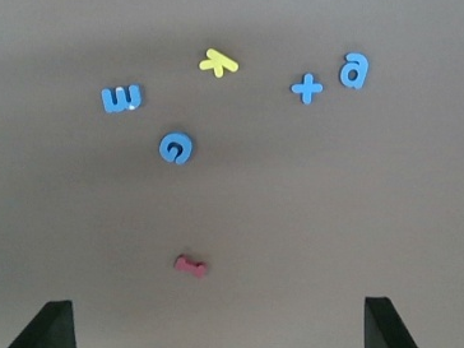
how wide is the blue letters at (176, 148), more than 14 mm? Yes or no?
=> yes
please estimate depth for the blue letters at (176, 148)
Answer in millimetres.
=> 501
